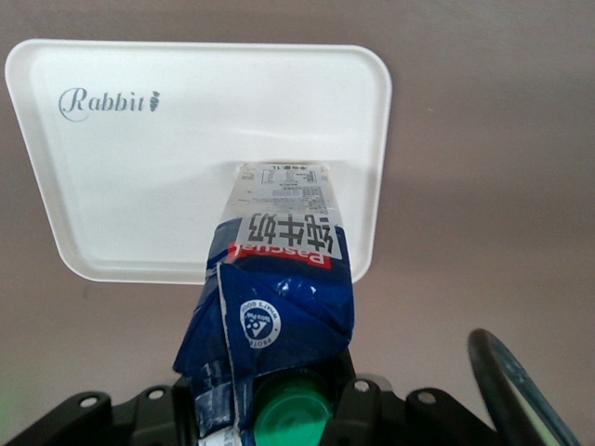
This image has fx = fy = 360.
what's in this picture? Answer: A black gripper is holding a blue and white milk carton with a green cap, with a white tray on the surface beyond it.
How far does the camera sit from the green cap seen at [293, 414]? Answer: ~129 millimeters
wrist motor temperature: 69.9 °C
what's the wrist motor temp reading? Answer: The wrist motor temperature is 69.9 °C.
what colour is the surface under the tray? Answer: It's a brownish grey.
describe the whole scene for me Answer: A black gripper at the bottom edge holds a blue and white carton that reaches over a white tray with rounded corners. The tray sits on a plain brownish-grey surface and has the word Rabbit printed on it. A dark curved cable or tube shows at the lower right.
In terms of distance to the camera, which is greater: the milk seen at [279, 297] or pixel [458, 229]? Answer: Pixel [458, 229]
